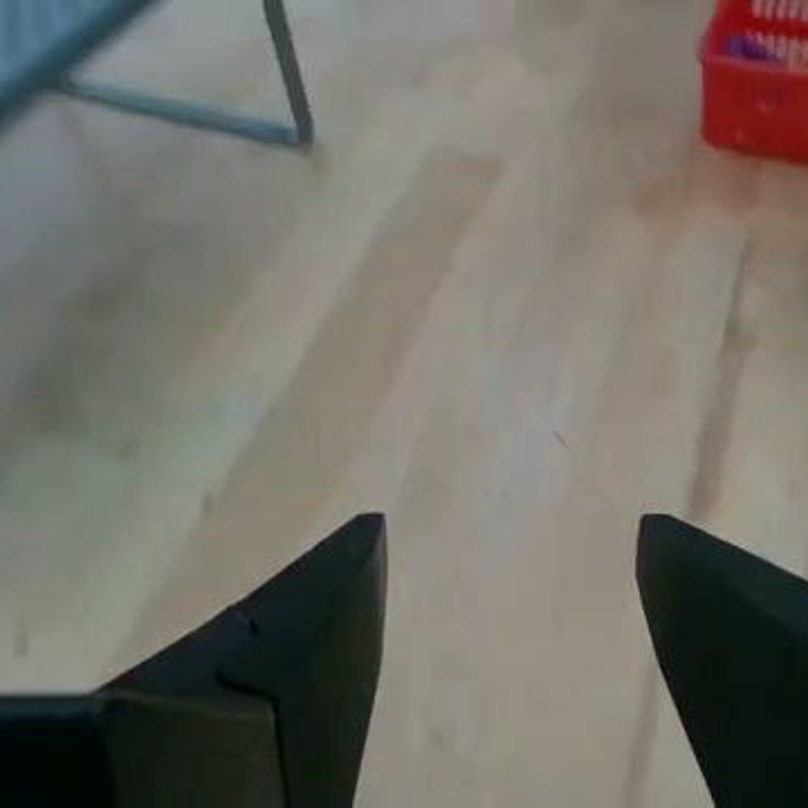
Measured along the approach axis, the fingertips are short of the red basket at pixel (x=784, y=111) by 32.2cm.
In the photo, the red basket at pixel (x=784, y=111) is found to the right of the gripper.
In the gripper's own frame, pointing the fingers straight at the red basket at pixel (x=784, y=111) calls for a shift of 16.8cm to the right and 7.4cm up.
